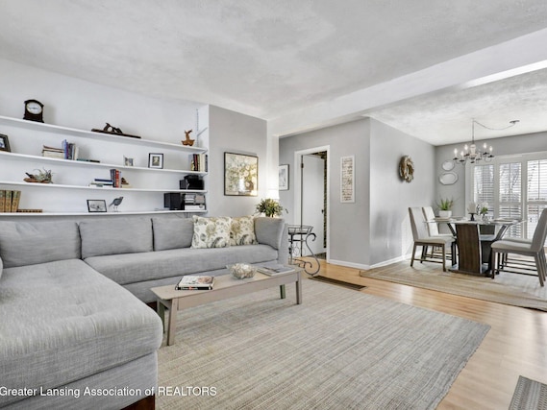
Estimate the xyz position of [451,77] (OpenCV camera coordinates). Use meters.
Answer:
(1.84, -1.33, 2.90)

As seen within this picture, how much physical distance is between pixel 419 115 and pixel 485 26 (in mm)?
2277

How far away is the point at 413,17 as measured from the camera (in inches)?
88.0

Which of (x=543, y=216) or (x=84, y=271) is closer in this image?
(x=84, y=271)

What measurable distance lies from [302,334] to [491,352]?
1.33 meters

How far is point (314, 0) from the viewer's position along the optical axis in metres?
2.06

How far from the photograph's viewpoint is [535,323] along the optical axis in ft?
8.04

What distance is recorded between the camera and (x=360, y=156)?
180 inches

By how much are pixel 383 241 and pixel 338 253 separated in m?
0.76

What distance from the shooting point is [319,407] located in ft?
4.68

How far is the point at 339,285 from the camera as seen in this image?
3626 mm

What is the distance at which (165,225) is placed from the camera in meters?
3.38

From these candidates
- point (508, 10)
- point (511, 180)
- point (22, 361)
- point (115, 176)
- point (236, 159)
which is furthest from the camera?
point (511, 180)

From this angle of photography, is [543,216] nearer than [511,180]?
Yes

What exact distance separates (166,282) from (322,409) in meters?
1.93

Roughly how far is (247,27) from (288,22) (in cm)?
35

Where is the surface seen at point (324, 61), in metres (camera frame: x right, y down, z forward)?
(0.53, -1.50, 2.95)

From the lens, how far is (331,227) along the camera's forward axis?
5007mm

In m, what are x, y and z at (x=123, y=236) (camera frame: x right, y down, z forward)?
(-1.60, 0.34, 3.03)

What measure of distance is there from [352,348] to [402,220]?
390 centimetres

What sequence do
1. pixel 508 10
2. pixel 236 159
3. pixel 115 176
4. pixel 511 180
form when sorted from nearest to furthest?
1. pixel 508 10
2. pixel 115 176
3. pixel 236 159
4. pixel 511 180

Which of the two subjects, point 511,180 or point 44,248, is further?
point 511,180

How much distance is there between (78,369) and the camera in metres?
1.16
